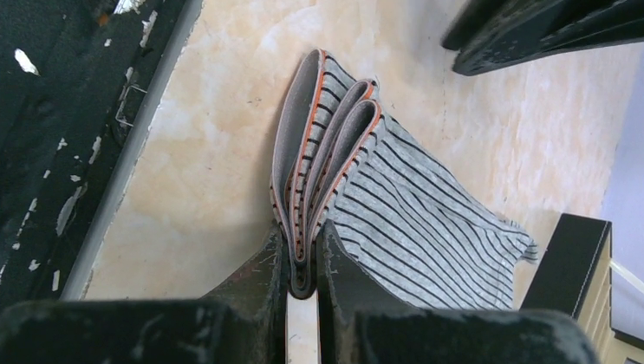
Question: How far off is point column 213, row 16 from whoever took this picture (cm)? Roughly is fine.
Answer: 12

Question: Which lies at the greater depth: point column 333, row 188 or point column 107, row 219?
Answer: point column 333, row 188

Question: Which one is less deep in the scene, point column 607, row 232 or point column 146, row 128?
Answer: point column 146, row 128

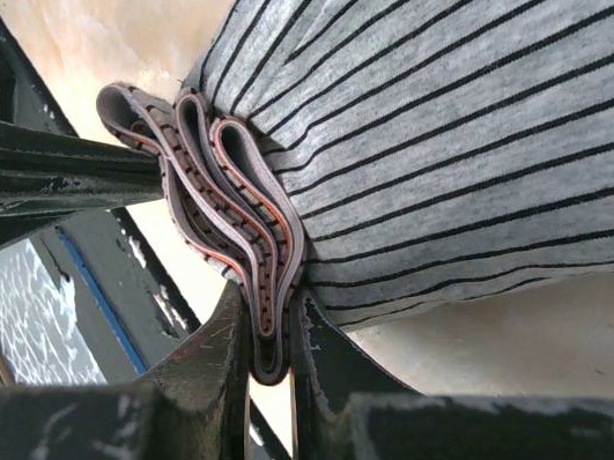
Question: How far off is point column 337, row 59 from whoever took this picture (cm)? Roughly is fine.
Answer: 11

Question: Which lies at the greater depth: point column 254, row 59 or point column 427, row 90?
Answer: point column 254, row 59

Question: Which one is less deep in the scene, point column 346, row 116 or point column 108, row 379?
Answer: point column 346, row 116

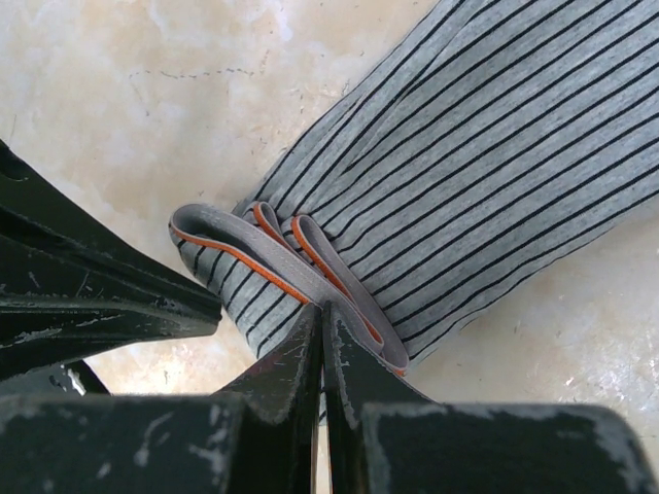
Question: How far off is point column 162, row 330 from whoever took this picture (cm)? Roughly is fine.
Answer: 15

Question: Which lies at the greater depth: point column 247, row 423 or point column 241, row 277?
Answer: point column 241, row 277

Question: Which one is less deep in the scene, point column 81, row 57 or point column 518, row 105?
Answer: point column 518, row 105

